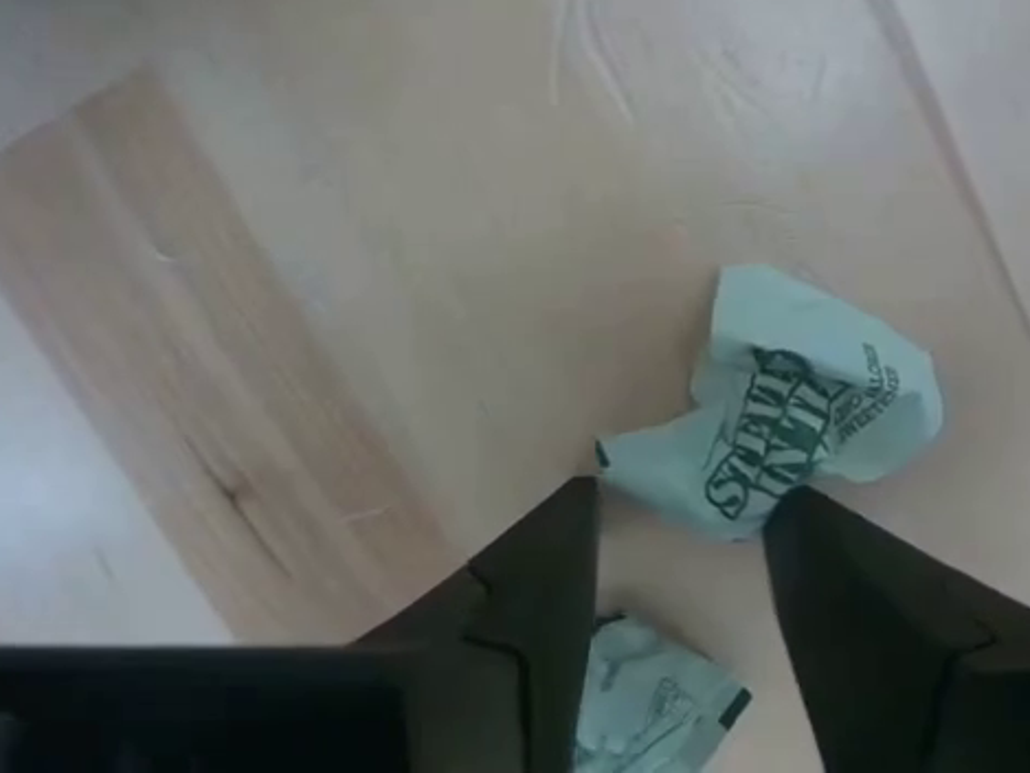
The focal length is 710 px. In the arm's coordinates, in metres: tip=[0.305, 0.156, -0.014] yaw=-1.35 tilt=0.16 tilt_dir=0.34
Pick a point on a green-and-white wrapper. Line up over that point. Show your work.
Green-and-white wrapper: pixel (811, 429)
Spot straight below the gripper: (683, 501)
Gap right in the picture: about 0.017 m
Gap up in the picture: about 0.014 m
Picture right, in the arm's axes = (cos(yaw), sin(yaw)) = (cos(-1.35), sin(-1.35)) = (0.219, -0.976)
Picture up, in the arm's axes = (-sin(yaw), cos(yaw)) = (0.976, 0.219)
Move = gap right * picture right + gap up * picture up = 0.017 * (0.219, -0.976) + 0.014 * (0.976, 0.219) = (0.017, -0.014) m
Goal = tip + move = (0.305, 0.156) + (0.017, -0.014) = (0.322, 0.142) m
Length of the move = sqrt(0.017^2 + (-0.014)^2) = 0.022 m
Lined up already (within 0.02 m)? 0.022 >= 0.02, so no
